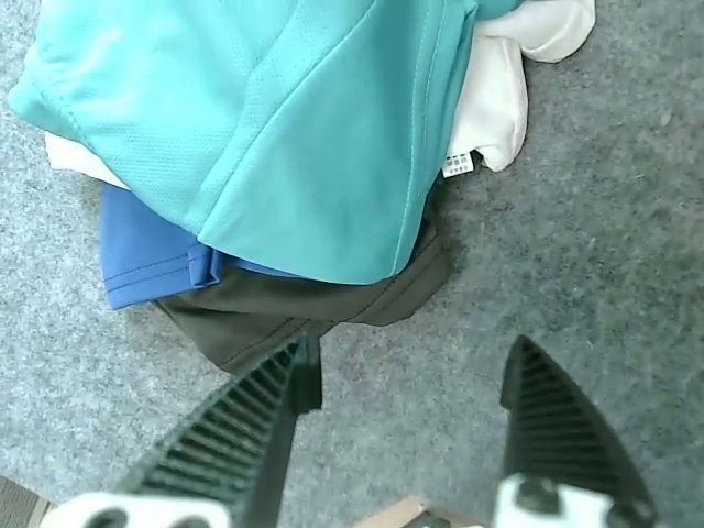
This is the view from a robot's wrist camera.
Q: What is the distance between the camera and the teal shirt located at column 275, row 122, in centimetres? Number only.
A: 16.9
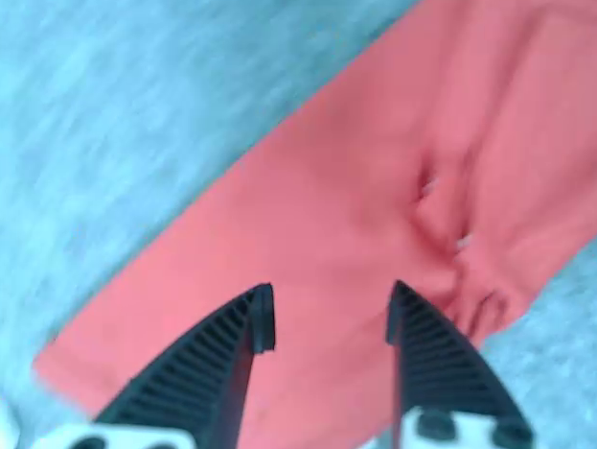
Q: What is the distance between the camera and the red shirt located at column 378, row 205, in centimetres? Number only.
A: 19.3
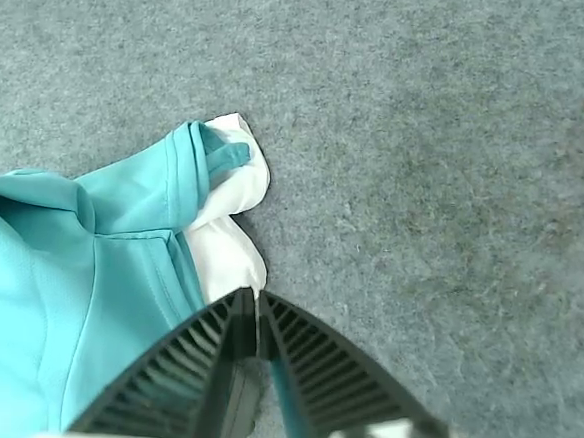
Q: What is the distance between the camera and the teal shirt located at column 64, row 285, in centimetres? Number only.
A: 19.3
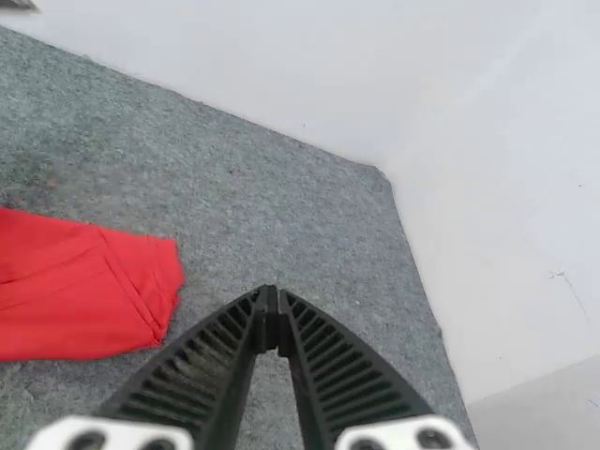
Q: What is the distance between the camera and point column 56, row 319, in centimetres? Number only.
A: 33.4
